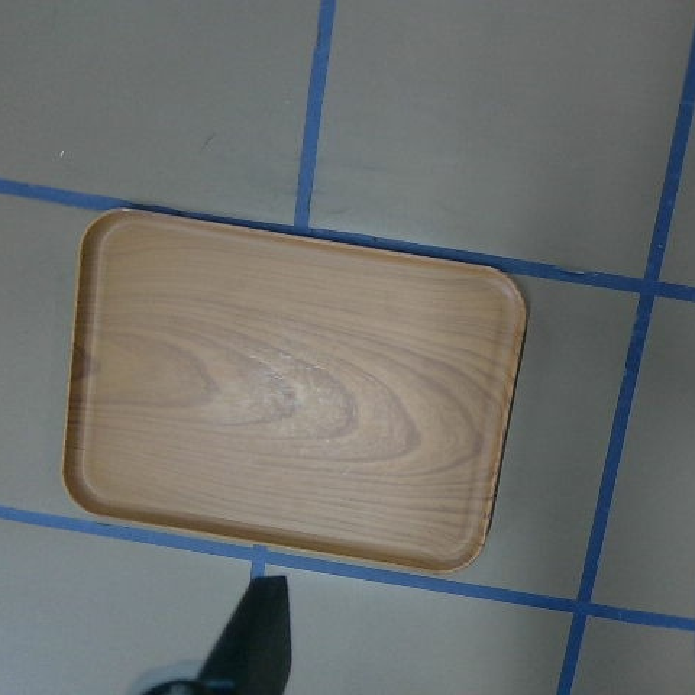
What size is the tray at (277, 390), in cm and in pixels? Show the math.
Physical span ≈ 31.1 cm
Opposite edges: (72, 356), (505, 426)
Span in pixels = √((505 - 72)² + (426 - 356)²) = 439 px
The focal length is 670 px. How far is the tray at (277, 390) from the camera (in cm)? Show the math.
Distance = focal length · physical span / span in pixels = 670 · 31.1 / 439 = 47.5 cm
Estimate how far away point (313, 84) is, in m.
0.447
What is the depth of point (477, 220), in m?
0.458
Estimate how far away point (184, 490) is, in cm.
49.2
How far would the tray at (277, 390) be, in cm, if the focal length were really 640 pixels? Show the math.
Distance = focal length · physical span / span in pixels = 640 · 31.1 / 439 = 45.3 cm
